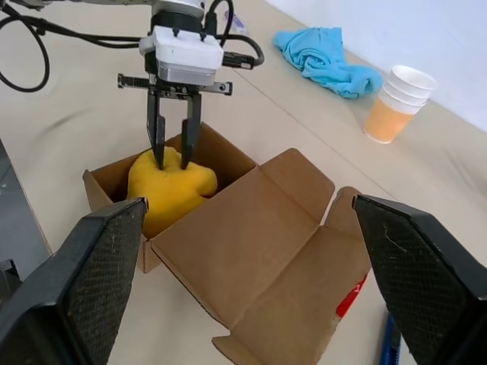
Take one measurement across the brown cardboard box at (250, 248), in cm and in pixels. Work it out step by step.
True span: about 13.7 cm
Endpoints: (189, 214), (342, 299)
Span in the image = sqrt((342 - 189)^2 + (299 - 214)^2) = 175 px
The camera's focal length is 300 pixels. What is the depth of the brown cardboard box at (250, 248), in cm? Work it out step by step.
Distance from the camera = focal length * true span / span in the image = 300 * 13.7 / 175 = 23.5 cm
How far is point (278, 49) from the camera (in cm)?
70.0
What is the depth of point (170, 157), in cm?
28.8
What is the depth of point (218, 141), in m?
0.321
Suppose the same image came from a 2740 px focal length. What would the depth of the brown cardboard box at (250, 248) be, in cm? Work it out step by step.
Distance from the camera = focal length * true span / span in the image = 2740 * 13.7 / 175 = 214.5 cm
